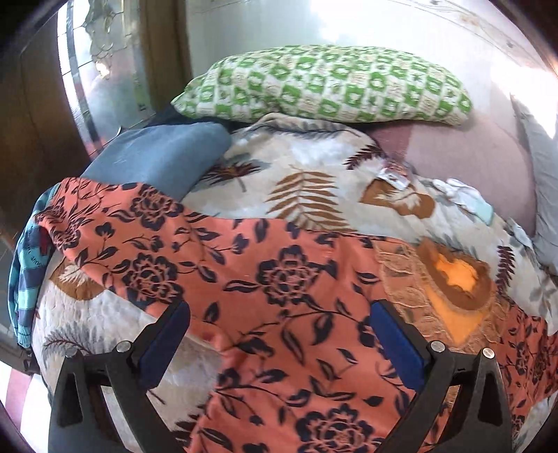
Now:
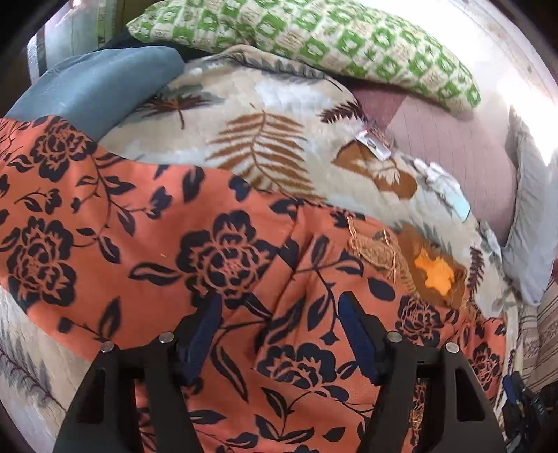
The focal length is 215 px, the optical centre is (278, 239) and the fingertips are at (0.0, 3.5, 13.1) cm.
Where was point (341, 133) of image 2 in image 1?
[364, 175]
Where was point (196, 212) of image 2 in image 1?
[265, 248]
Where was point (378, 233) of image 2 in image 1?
[399, 248]
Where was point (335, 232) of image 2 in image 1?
[363, 252]
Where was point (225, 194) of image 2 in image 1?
[284, 235]
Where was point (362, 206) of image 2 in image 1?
[386, 230]
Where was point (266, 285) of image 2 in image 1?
[317, 289]
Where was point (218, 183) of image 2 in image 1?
[278, 228]
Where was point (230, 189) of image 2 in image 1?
[287, 231]
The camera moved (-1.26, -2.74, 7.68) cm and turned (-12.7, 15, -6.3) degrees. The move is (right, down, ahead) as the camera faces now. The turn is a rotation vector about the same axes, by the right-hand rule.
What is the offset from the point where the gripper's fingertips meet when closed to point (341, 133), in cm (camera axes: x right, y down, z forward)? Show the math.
Match in image 1: (364, 175)
Lens distortion: too large to triangulate
Depth ≈ 28.3 cm
Right of the camera ≈ 9.4 cm
Down from the camera ≈ -15.8 cm
From the fingertips = (right, down, depth) - fingertips = (9.4, -15.8, 28.3) - (0.0, 3.5, 13.1) = (9.4, -19.3, 15.2) cm
Would closing now pinch that exact spot? no
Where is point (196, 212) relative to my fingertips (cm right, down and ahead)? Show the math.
Match in image 1: (265, 248)
Lens distortion: too large to triangulate
Depth ≈ 14.9 cm
Right of the camera ≈ -6.1 cm
Down from the camera ≈ -2.0 cm
From the fingertips = (right, down, depth) - fingertips = (-6.1, -2.0, 14.9) - (0.0, 3.5, 13.1) = (-6.1, -5.5, 1.8) cm
Would closing now pinch that exact spot? no
